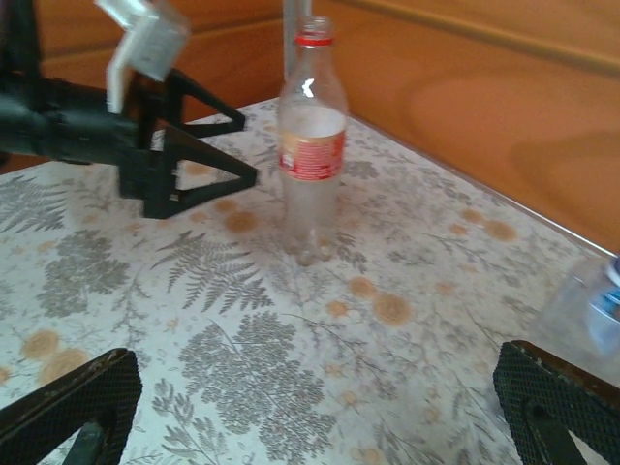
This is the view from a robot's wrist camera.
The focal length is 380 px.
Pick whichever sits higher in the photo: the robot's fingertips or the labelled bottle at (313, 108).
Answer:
In the photo, the labelled bottle at (313, 108) appears higher than the robot's fingertips.
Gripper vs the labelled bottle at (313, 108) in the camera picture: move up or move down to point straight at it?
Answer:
Go up.
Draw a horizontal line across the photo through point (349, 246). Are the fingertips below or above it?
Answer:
In the photo, the fingertips are below point (349, 246).
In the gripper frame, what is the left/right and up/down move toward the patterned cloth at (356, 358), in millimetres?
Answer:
Move the gripper 38 millimetres to the right and 182 millimetres down.
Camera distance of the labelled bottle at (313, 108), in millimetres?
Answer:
Depth: 310 millimetres.
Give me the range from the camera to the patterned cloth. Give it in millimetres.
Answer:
Estimated at 342 millimetres.
